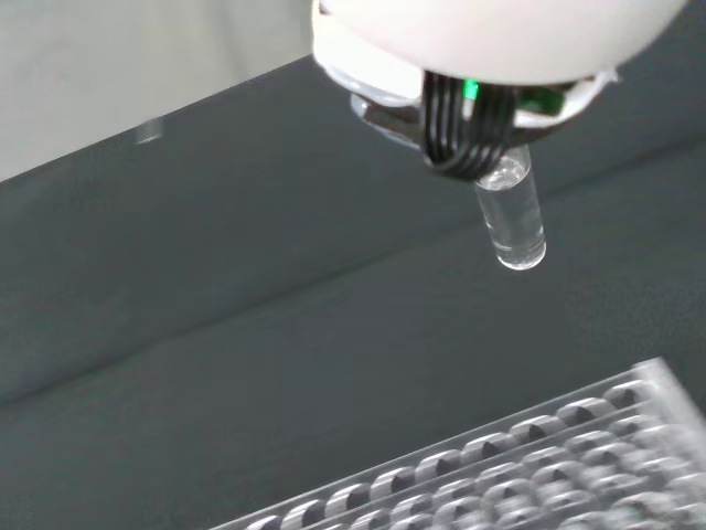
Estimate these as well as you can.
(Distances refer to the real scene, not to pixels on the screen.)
The estimated distance from the spot at pixel column 254, row 191 to the spot at pixel column 394, row 222 is 154 mm.
The spot at pixel column 301, row 465 lies at roughly 429 mm from the camera.
The spot at pixel column 17, row 93 is at a depth of 868 mm.
Relative to the camera, the spot at pixel column 184, row 329 sits at a depth of 538 mm.
The camera is separated from the spot at pixel column 254, row 191 by 624 mm.
